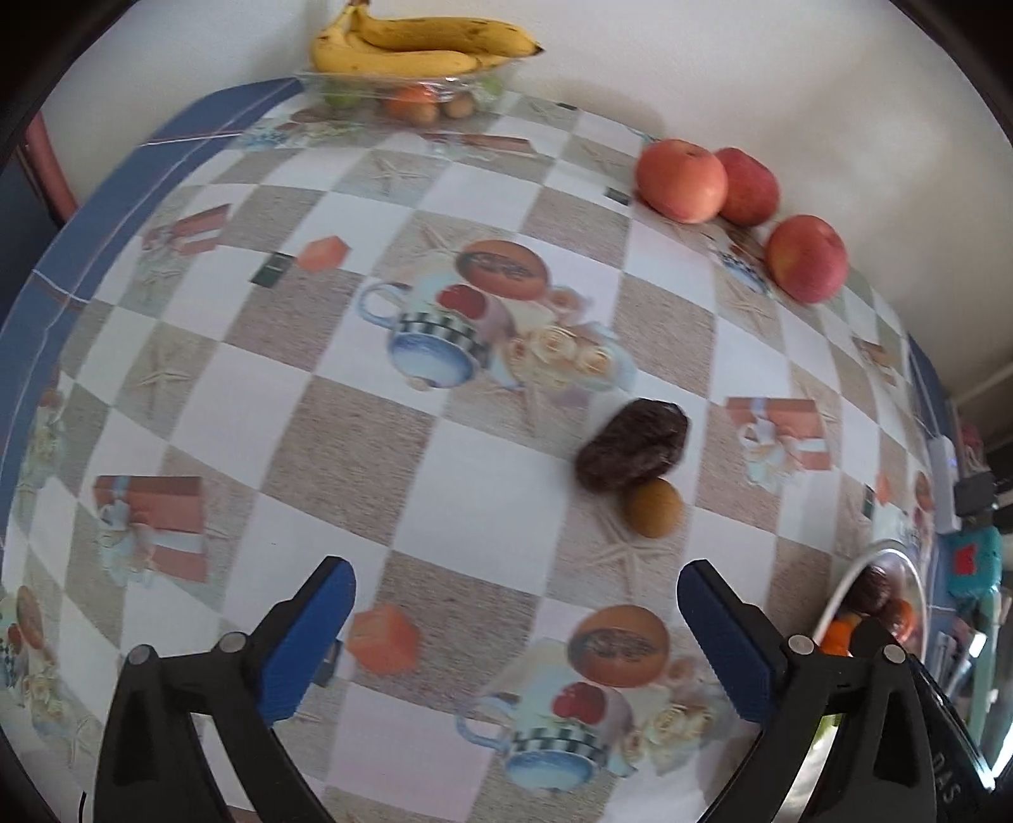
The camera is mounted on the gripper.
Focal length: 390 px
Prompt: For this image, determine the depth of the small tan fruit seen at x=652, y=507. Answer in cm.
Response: 15.5

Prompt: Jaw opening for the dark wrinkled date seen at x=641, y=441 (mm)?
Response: 32

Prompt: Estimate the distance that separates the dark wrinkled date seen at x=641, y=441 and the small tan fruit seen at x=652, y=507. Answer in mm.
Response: 28

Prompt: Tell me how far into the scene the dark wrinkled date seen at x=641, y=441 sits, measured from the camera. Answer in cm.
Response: 15.6

